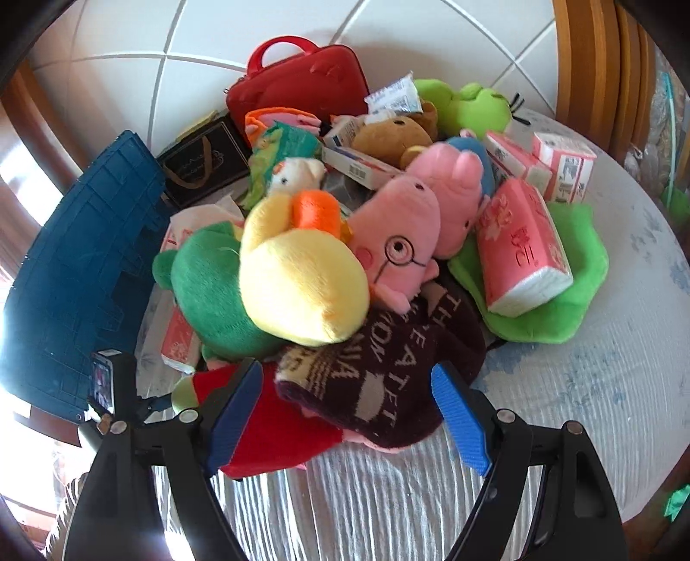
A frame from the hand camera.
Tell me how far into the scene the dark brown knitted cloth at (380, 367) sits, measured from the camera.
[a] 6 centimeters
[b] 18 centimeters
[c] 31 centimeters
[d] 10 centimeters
[b] 18 centimeters
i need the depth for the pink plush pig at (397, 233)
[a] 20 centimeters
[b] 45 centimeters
[a] 20 centimeters
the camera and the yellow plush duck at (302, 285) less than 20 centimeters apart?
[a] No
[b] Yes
[b] Yes
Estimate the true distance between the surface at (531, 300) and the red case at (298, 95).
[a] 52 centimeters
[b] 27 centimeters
[a] 52 centimeters
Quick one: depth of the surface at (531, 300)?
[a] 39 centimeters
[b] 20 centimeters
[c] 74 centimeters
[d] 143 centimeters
[b] 20 centimeters
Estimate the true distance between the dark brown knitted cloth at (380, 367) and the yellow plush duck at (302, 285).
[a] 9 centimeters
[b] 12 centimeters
[a] 9 centimeters
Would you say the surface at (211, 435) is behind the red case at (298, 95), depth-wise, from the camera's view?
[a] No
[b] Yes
[a] No
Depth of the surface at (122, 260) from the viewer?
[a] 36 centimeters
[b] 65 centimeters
[a] 36 centimeters
